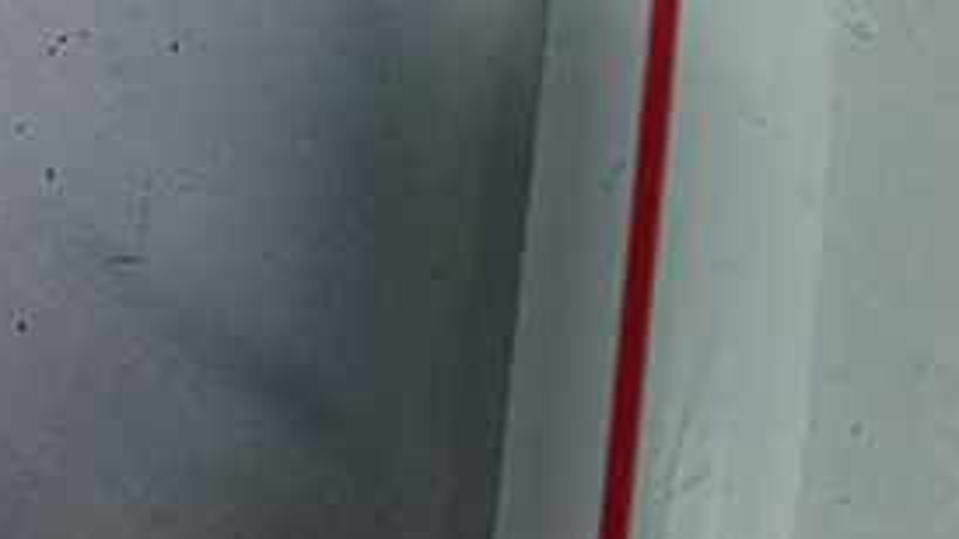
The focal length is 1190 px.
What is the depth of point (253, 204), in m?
0.13
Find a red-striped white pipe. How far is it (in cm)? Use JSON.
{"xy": [659, 407], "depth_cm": 10.3}
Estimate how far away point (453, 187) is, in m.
0.12
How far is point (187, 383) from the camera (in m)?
0.13
